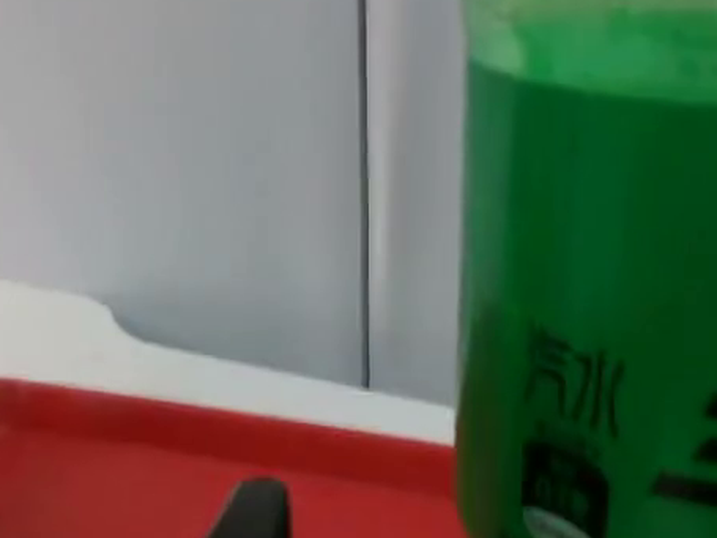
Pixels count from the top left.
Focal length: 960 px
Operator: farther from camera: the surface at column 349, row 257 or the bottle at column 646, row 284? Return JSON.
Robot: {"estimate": "surface at column 349, row 257"}
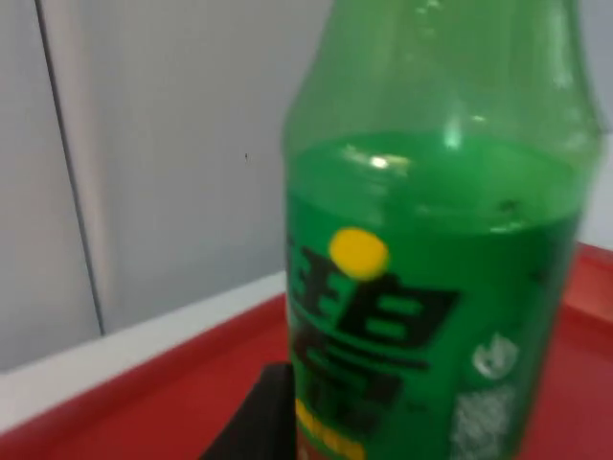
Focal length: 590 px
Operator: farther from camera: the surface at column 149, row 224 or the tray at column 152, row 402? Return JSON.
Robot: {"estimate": "surface at column 149, row 224"}
